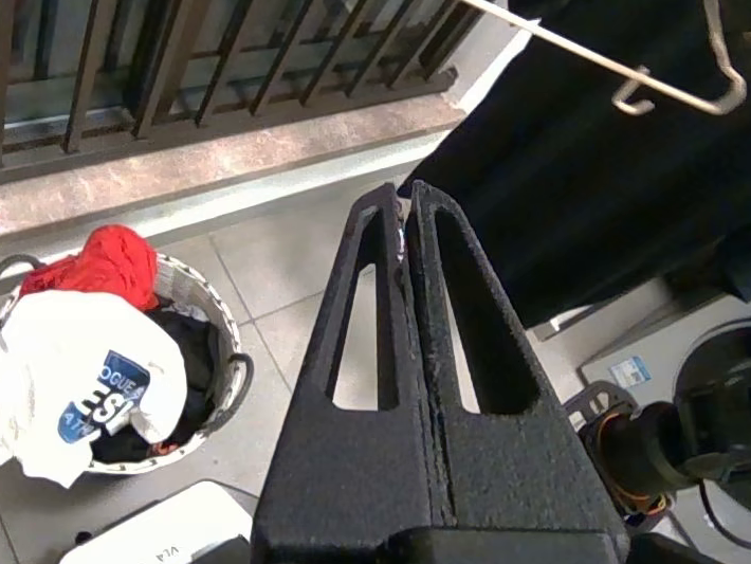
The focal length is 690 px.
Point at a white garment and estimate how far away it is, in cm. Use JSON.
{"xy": [79, 376], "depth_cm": 93.4}
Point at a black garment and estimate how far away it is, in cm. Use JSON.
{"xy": [606, 196], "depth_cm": 94.0}
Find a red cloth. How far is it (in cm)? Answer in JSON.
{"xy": [112, 267], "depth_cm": 110.1}
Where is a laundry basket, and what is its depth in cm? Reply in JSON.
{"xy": [183, 286], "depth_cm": 120.6}
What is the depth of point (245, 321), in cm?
158.9
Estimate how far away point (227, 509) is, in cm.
112.7
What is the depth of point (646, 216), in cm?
91.5
